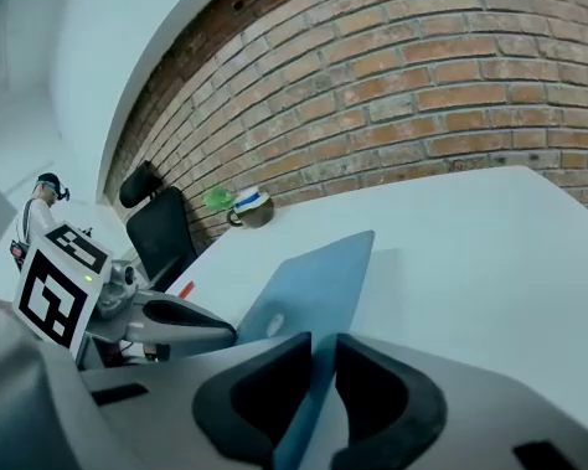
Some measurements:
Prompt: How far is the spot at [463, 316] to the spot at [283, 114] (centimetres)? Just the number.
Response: 61.0

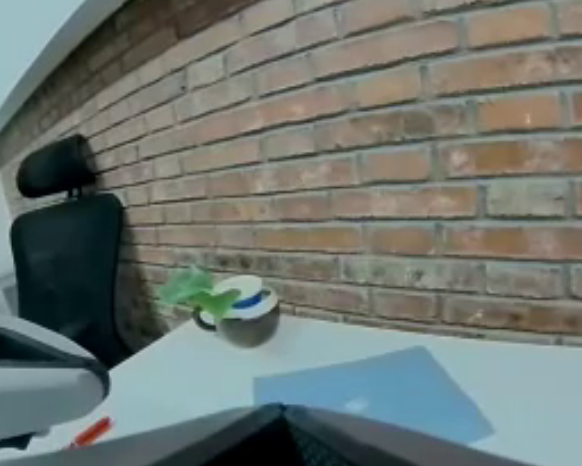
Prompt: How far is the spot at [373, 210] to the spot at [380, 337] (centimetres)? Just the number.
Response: 20.8

